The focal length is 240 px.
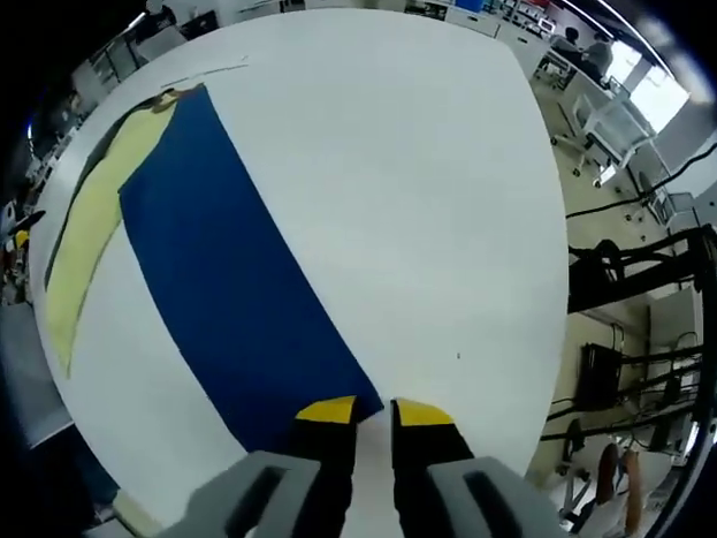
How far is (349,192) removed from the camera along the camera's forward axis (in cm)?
15.9

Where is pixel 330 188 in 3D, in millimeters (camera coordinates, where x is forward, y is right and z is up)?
(160, -19, 56)

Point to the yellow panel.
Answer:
(92, 233)

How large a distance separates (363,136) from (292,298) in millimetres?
141

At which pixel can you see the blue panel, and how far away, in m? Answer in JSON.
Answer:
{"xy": [230, 278], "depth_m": 0.135}

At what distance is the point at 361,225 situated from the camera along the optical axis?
15.1cm

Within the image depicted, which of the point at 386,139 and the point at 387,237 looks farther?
the point at 386,139

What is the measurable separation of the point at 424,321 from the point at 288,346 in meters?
0.08

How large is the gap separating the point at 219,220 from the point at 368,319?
0.401ft

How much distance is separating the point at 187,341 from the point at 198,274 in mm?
44

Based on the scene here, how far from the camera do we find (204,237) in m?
0.14

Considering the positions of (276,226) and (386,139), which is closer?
(276,226)

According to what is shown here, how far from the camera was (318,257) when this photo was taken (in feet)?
0.47

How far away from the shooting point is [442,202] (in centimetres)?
15.9

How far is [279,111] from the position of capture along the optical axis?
19.6 cm

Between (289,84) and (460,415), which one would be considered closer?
(460,415)

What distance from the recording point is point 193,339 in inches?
4.82

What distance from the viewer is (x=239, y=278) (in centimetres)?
13.5

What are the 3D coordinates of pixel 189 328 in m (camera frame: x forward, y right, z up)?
(0.124, -0.109, -0.036)
